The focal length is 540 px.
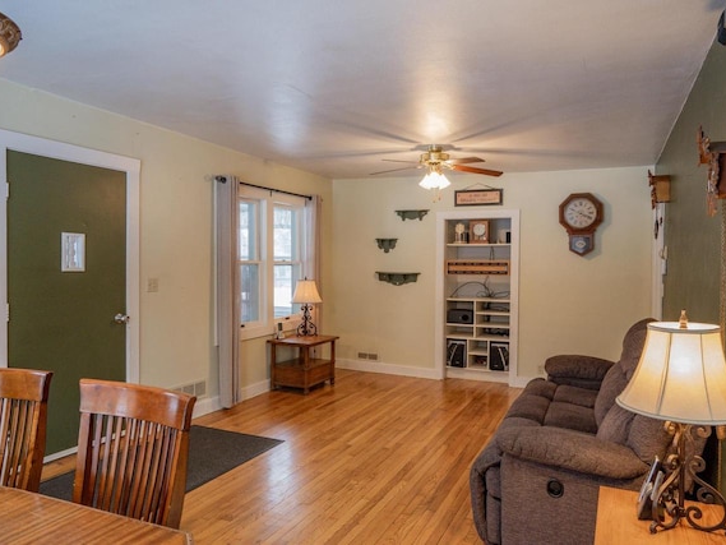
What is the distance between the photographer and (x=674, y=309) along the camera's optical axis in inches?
154

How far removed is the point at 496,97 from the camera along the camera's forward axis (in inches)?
133

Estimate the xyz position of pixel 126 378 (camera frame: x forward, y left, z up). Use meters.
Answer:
(4.17, 1.81, -0.81)

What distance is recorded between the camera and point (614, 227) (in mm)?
5710

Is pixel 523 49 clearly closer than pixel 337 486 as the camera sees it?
Yes

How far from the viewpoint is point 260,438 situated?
169 inches

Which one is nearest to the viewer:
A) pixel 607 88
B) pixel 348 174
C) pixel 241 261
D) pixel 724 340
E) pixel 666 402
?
pixel 666 402

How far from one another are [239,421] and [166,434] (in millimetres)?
3341

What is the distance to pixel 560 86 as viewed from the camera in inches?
125

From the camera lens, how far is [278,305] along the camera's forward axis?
621 cm

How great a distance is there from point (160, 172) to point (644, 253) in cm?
479

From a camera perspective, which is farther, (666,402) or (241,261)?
(241,261)

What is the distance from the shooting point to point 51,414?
3.65 m

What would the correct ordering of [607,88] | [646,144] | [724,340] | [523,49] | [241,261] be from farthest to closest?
[241,261]
[646,144]
[607,88]
[523,49]
[724,340]

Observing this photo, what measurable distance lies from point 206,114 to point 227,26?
1598 mm

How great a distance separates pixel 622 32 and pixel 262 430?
12.3 feet

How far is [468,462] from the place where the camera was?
12.5 ft

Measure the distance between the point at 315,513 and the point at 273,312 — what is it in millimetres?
3159

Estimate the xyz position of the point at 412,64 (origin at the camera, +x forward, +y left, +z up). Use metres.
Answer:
(2.82, -0.26, 1.09)

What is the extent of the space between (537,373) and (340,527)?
3.83 m

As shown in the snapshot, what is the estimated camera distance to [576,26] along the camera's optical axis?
7.72 ft

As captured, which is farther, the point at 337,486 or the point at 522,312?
the point at 522,312

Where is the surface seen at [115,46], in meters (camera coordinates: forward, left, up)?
(2.67, 1.21, 1.11)
